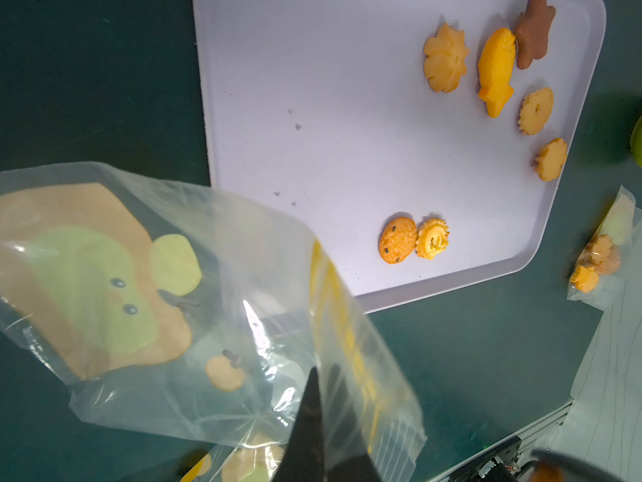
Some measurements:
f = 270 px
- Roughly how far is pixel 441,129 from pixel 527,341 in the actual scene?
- 39.9 centimeters.
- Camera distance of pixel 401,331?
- 30.4 centimeters.
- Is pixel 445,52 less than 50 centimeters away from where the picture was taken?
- Yep.
